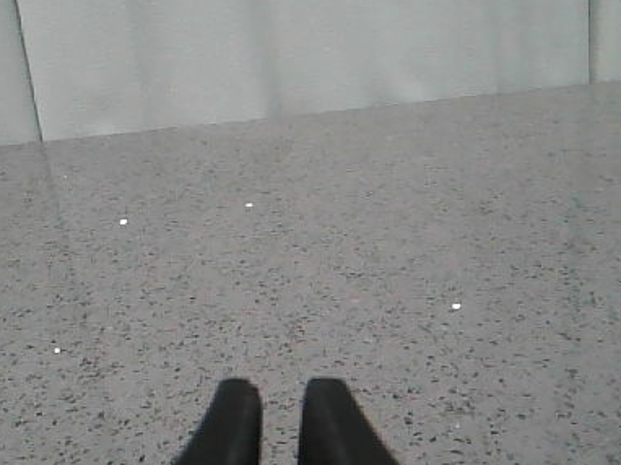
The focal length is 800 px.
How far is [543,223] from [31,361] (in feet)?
0.83

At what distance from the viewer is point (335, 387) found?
0.364 ft

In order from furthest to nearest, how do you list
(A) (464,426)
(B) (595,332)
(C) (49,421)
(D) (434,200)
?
(D) (434,200) → (B) (595,332) → (C) (49,421) → (A) (464,426)

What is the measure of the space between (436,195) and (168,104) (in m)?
0.26

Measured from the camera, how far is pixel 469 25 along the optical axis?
61.7cm

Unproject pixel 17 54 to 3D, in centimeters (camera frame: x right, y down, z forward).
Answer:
(-22.2, -13.5, 59.8)

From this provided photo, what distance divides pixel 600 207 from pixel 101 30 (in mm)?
380

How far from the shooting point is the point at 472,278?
0.36 meters

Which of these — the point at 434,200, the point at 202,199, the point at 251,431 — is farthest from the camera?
the point at 202,199

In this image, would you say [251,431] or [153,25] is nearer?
[251,431]

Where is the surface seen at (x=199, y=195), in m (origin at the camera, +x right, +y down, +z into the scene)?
(-0.068, -0.022, 0.488)

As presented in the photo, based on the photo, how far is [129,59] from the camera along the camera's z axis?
607 millimetres

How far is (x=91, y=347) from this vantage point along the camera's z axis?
1.089ft

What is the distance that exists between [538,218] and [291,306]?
0.15 metres

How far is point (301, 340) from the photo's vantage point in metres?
0.32

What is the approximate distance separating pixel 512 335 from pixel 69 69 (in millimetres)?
426

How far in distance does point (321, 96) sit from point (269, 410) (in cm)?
38.5

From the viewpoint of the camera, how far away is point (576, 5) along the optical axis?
0.62m

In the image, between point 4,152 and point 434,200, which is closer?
point 434,200

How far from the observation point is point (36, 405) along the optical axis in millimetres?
296

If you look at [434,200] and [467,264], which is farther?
[434,200]

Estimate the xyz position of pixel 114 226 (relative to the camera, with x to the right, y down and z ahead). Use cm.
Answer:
(-11.2, -0.3, 45.3)

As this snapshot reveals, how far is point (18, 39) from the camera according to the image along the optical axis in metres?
0.59
